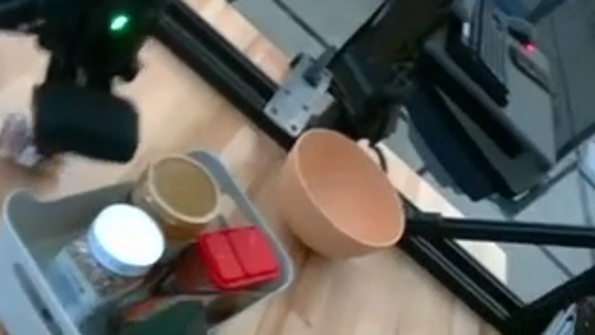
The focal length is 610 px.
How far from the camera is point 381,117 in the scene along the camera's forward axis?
697 millimetres

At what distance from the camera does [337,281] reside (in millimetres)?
652

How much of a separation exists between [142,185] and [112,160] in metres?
0.026

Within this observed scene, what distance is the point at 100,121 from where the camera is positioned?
1.286 ft

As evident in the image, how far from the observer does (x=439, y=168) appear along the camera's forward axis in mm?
1936

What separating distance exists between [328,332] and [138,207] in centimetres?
26.6

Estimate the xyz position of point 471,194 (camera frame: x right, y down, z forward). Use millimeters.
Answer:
(553, 88, 1898)

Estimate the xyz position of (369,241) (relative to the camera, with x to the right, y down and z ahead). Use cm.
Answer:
(7.7, 7.9, 63.8)

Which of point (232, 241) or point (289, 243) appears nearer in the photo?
point (232, 241)

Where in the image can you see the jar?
[19,145]

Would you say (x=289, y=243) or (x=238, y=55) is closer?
(x=289, y=243)

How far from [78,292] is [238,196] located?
0.548 ft

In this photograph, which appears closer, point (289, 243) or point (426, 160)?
point (289, 243)

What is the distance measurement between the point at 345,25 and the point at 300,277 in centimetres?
280.2

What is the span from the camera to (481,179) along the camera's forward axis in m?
1.872

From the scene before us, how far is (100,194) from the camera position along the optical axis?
1.525 ft

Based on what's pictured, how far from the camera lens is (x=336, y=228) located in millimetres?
591

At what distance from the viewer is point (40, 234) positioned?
45.2cm
